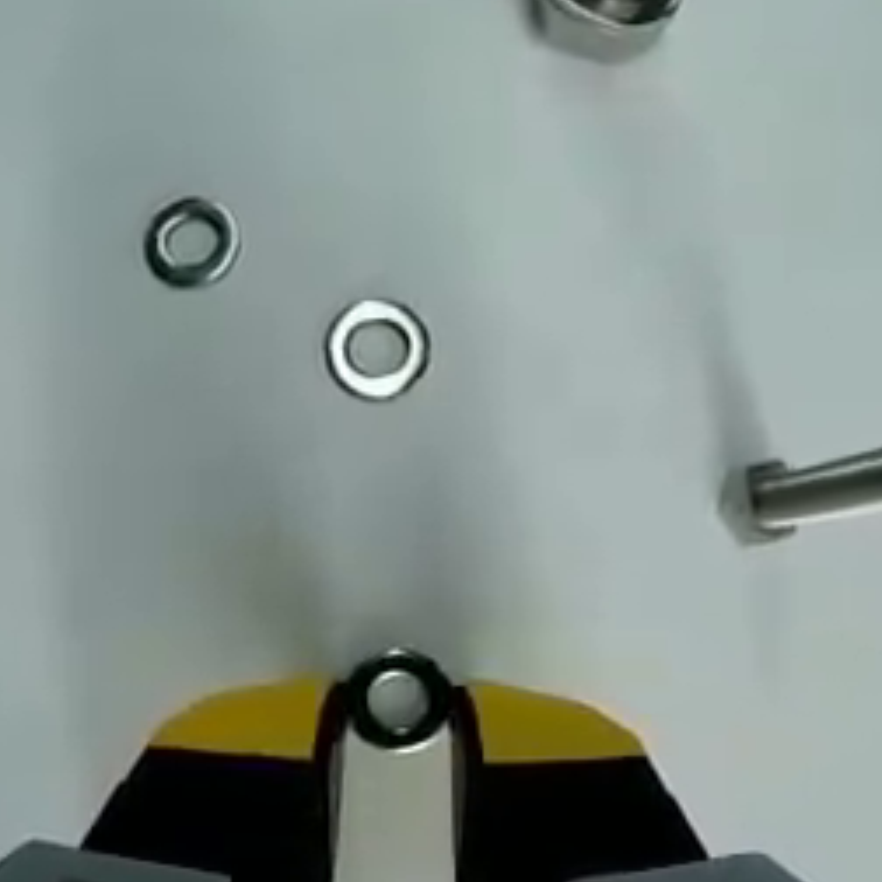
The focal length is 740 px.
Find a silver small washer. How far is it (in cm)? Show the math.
Pixel: (379, 386)
Opposite edges: (342, 384), (411, 314)
Apparent span = √((411 − 342)² + (384 − 314)²) = 98 px
Real span ≈ 1.8 cm
Depth = focal length × real span / apparent span = 740 × 1.8 / 98 = 13.6 cm
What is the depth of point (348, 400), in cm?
13.4
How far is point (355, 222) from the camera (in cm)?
14.3
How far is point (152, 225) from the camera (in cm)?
14.3
